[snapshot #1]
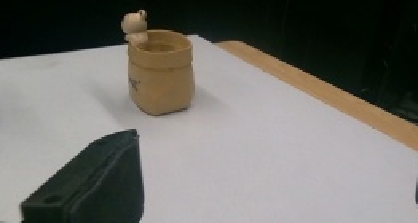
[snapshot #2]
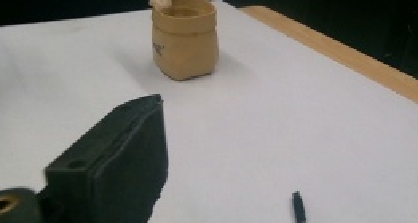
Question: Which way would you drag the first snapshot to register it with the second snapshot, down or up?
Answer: Up.

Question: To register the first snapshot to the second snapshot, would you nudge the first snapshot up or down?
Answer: Up.

